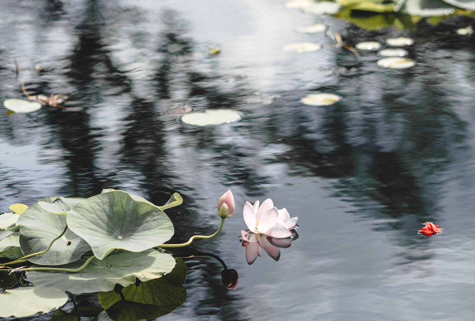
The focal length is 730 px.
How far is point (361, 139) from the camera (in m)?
2.64
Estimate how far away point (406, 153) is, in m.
2.49
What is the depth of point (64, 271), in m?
1.88
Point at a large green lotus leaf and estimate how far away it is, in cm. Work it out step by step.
Location: (106, 272)
Edges: (29, 281), (173, 261)
Size in pixels = sqrt((173 - 29)^2 + (281 - 261)^2) = 145 px
True size ≈ 37.2 cm
Depth = focal length * true size / size in pixels = 730 * 37.2 / 145 = 187.3 cm
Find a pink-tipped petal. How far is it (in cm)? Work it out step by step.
Location: (249, 217)
Edges: (246, 202), (252, 232)
Size in pixels = sqrt((252 - 246)^2 + (232 - 202)^2) = 31 px
True size ≈ 8.7 cm
Depth = focal length * true size / size in pixels = 730 * 8.7 / 31 = 204.9 cm
